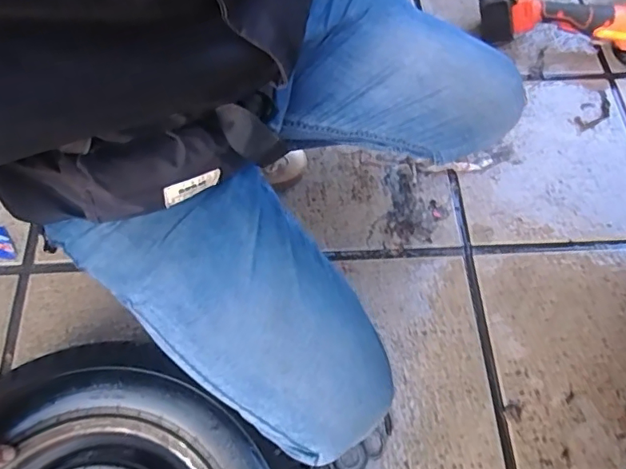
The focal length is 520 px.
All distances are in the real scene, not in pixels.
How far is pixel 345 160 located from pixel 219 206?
1.326ft

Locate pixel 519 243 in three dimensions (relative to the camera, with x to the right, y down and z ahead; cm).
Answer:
(31.9, 1.2, 81.0)

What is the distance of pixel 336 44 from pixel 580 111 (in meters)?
0.578

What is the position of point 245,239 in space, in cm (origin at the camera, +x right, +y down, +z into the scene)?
(-6.2, 0.4, 48.0)

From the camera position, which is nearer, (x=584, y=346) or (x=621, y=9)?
(x=584, y=346)

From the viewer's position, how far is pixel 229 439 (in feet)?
1.952

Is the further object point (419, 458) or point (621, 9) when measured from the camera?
point (621, 9)

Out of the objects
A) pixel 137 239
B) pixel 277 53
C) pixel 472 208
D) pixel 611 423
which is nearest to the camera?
pixel 277 53

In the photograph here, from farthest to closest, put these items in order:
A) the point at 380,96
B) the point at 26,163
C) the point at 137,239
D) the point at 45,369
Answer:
the point at 45,369, the point at 380,96, the point at 137,239, the point at 26,163

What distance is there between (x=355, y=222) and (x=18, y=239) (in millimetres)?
512

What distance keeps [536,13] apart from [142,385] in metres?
0.865

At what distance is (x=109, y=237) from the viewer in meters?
0.466

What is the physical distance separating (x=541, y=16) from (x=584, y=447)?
69.9cm

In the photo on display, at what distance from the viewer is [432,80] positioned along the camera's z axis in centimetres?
55.3

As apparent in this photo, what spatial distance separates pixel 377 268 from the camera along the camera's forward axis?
786 millimetres

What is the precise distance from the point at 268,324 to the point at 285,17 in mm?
254

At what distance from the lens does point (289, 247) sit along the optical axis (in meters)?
0.506

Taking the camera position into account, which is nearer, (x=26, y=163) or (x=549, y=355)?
(x=26, y=163)

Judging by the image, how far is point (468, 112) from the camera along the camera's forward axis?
1.922 ft

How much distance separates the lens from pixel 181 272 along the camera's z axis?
0.455 metres

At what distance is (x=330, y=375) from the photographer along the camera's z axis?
464 mm

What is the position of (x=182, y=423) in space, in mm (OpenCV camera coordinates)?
(-147, 211, 600)

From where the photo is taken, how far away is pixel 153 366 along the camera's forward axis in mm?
628
